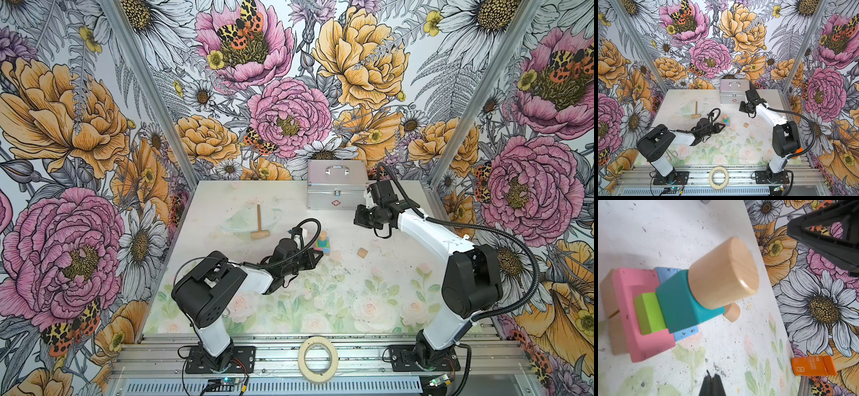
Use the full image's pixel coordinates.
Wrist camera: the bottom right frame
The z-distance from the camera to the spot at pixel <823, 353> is 60.0 centimeters.
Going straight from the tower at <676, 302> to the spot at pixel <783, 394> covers 40.0 centimeters.
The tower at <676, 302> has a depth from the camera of 8.5 centimeters.
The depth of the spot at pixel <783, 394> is 37.5 centimeters.
